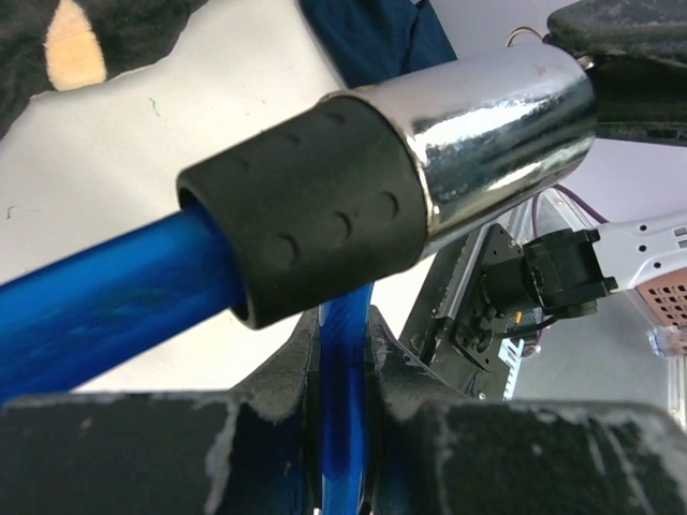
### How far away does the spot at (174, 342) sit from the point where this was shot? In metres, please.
0.304 metres.

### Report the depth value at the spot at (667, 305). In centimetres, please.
76.0 centimetres.

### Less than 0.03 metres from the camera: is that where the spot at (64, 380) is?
No.

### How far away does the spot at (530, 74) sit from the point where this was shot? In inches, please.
3.0 inches.

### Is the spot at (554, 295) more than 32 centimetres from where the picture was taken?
Yes.

